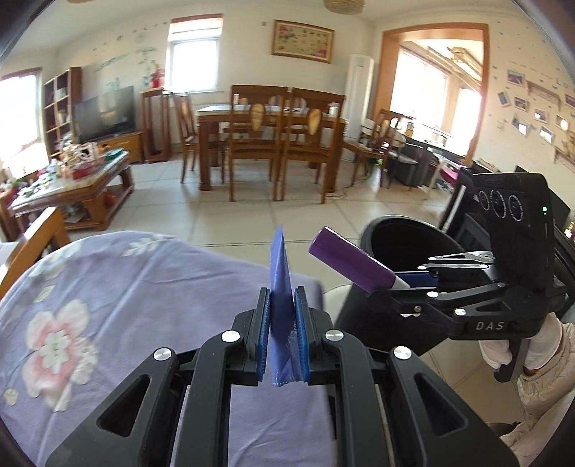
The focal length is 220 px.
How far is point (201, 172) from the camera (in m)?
1.936
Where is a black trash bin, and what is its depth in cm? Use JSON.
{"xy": [406, 235], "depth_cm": 42.8}
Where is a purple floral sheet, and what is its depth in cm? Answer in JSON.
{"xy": [108, 305], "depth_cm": 20.7}
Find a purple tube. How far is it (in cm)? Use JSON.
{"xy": [350, 264], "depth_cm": 15.6}
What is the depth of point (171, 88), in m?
2.490
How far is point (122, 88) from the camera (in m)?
2.001
